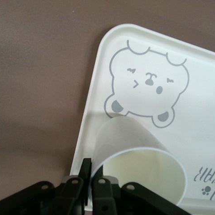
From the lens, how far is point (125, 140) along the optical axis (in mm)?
129

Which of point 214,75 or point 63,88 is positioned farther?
point 214,75

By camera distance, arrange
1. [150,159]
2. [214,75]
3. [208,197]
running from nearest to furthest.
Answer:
[150,159] → [214,75] → [208,197]

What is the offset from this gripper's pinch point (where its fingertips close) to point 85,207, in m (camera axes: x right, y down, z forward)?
(-0.012, 0.054, 0.039)

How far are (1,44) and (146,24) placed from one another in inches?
6.02

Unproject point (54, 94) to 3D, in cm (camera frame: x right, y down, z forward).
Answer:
(-5.8, -1.4, 18.7)

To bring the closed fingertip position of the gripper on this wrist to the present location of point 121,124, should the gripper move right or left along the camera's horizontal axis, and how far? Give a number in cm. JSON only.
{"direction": "right", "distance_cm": 2.7}

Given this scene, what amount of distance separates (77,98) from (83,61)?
4.1 centimetres

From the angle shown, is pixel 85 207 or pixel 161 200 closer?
pixel 161 200

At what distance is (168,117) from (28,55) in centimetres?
17.6

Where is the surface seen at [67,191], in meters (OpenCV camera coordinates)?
(-0.025, 0.052, 0.105)

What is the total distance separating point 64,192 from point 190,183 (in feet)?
0.706

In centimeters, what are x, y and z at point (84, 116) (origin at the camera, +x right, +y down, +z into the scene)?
(-2.5, 0.9, 18.8)

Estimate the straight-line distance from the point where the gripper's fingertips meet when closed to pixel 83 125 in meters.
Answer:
0.054

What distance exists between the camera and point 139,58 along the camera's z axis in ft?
0.644

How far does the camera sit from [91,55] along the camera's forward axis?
188 millimetres

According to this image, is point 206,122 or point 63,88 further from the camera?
point 206,122

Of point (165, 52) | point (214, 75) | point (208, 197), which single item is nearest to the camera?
point (165, 52)

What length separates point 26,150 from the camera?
19.2 cm

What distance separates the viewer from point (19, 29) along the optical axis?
0.551 feet

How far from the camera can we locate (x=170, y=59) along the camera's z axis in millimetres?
205

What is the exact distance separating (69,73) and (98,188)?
0.121 m

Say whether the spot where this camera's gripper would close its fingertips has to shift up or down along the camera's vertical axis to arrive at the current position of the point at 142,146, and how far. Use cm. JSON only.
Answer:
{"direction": "up", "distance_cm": 3.7}

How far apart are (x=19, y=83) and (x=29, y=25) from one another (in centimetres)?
5.9

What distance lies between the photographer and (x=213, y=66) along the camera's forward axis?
0.716 ft

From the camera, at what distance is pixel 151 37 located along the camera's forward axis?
192 mm

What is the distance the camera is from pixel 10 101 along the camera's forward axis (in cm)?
17.8
